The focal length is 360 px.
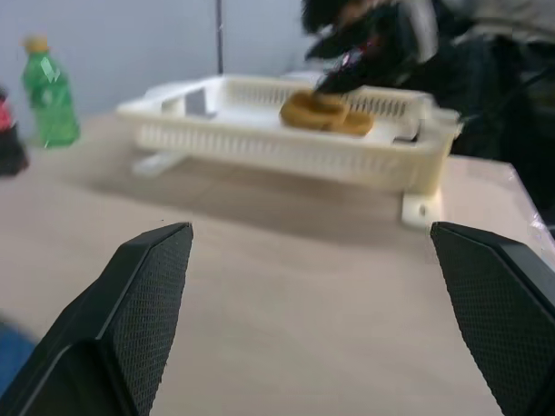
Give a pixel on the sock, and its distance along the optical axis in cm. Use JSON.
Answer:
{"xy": [324, 113], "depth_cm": 41.7}

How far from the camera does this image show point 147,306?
0.070 meters

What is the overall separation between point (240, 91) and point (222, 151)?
0.243m

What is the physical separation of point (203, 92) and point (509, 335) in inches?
21.87

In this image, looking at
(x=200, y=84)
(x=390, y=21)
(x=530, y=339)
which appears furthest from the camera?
(x=200, y=84)

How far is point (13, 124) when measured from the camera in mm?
447

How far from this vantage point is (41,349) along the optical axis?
0.178 ft

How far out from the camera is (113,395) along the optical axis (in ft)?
0.200

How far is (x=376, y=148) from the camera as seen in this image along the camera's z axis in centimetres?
30.8

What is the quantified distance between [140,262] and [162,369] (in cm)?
2.5

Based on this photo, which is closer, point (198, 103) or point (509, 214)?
point (509, 214)

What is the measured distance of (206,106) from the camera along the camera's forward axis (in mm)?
564

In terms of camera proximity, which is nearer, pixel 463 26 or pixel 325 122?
pixel 463 26

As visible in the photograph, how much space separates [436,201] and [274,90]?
0.294 m

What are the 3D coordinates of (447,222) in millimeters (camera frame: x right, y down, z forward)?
(47, 4, 99)

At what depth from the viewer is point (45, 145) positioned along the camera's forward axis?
577 millimetres

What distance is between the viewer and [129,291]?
0.210ft

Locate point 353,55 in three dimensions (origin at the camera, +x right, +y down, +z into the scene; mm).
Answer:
(74, -148, 345)
